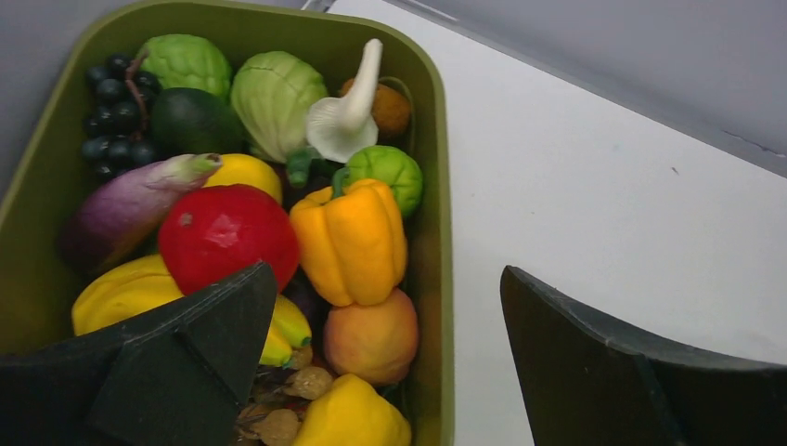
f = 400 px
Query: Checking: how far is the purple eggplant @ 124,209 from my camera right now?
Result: Close to 23.2 cm.
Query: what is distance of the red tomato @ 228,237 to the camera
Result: The red tomato @ 228,237 sits about 20.3 cm away.
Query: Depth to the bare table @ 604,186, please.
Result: Somewhere near 51.4 cm.
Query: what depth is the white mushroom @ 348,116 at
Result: Roughly 31.6 cm from the viewpoint.
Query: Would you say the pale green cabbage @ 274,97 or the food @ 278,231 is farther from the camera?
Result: The pale green cabbage is further away.
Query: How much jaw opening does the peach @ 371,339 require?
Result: It's about 6.9 cm across.
